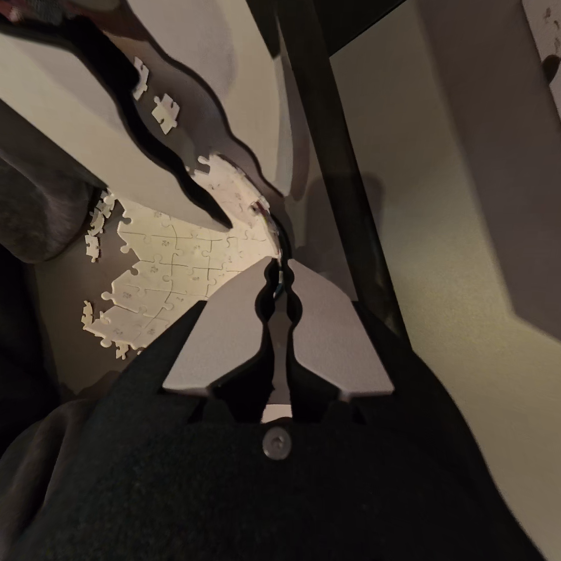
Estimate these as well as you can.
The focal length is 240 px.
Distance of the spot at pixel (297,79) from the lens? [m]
Estimated at 0.165 meters.
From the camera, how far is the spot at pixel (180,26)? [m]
About 0.064 meters.
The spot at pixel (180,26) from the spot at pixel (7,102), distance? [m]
Close to 0.055 meters.
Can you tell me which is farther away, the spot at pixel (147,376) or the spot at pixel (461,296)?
Farther: the spot at pixel (461,296)
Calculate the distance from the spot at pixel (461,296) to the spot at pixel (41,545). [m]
About 0.175 meters apart.
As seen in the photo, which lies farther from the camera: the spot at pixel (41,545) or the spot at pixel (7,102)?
The spot at pixel (7,102) is more distant.
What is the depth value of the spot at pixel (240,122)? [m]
Estimated at 0.084 meters.
